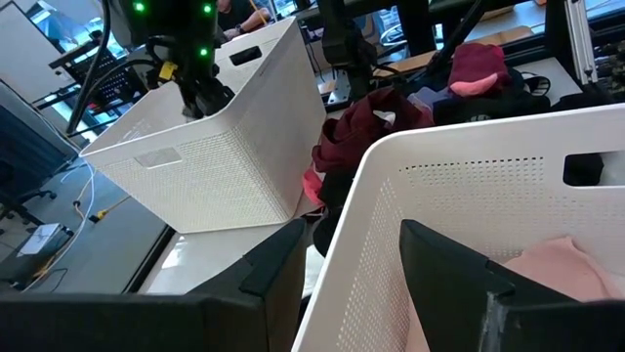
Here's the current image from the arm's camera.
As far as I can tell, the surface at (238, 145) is 404 millimeters from the camera.
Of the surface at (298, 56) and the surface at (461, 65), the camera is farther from the surface at (298, 56).
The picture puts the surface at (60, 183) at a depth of 4009 millimeters.
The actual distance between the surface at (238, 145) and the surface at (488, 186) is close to 296 millimeters.
